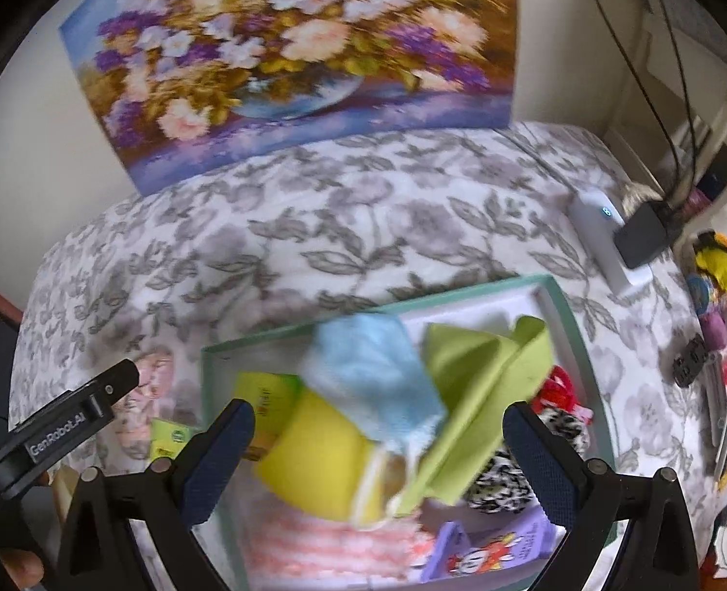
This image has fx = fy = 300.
range to the mint-green box near <577, 343> (cm) = 18.1
spatial distance the mint-green box near <577, 343> to the yellow cloth near <322, 452> (cm) = 19.5
depth at the flower painting near <283, 69> (cm) = 26.8
less depth (the yellow cloth near <322, 452> vs the green cloth near <487, 379>) = yellow cloth
the spot at pixel <317, 111> vs the pink striped towel near <332, 540> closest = pink striped towel near <332, 540>
the light blue cloth near <371, 365> depth (from camera) (cm) = 14.8
the spot at pixel <336, 362> observed depth (cm) = 14.8
